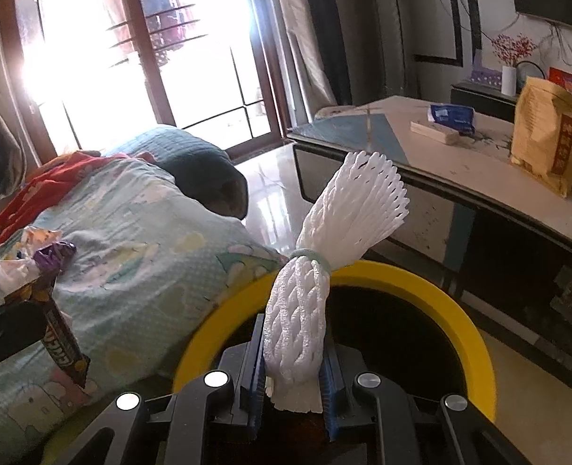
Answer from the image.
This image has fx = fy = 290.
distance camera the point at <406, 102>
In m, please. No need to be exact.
About 1.12 m.
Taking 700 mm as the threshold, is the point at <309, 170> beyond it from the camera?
Yes.
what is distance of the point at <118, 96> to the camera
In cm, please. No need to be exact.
About 147 cm.
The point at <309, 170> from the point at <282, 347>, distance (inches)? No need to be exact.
About 37 in.
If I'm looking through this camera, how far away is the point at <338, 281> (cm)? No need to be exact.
About 29 cm.
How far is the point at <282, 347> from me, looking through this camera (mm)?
About 92 mm.
